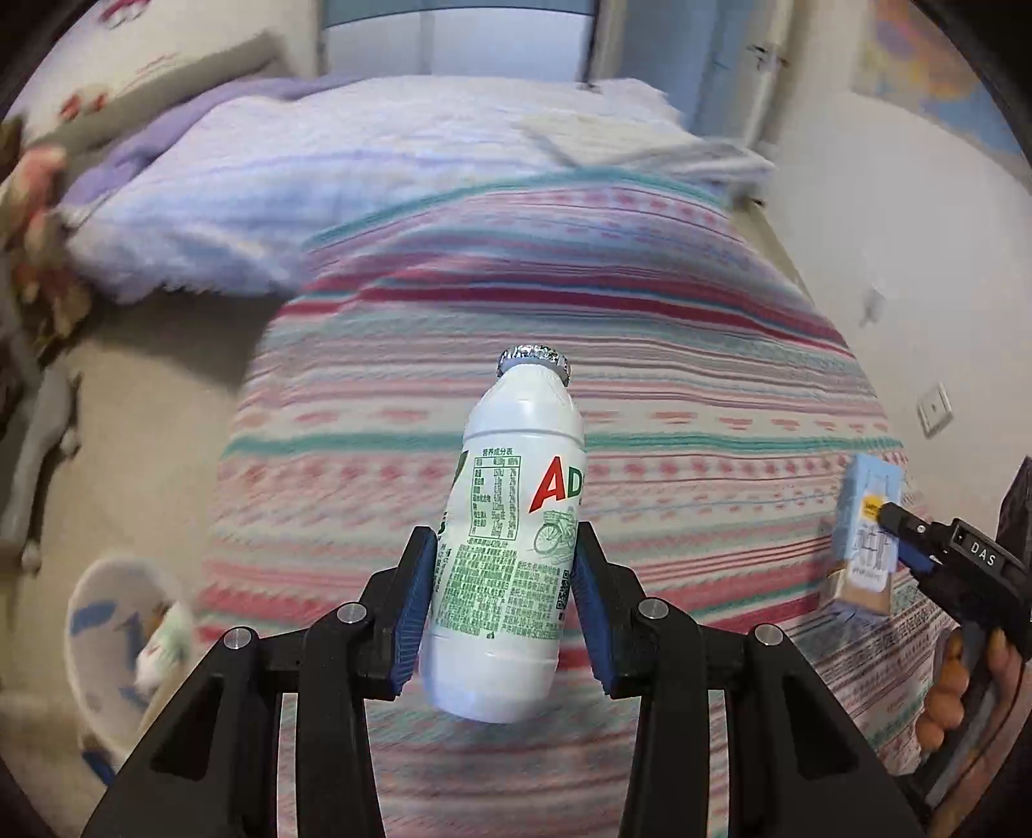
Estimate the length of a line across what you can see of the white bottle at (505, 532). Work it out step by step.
Physical size ~ 3.9 cm
Edge pixels: (442, 522), (575, 543)
Apparent size = sqrt((575 - 442)**2 + (543 - 522)**2) = 135 px
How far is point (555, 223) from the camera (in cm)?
33.2
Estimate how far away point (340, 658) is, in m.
0.063
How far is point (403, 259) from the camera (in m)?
0.366
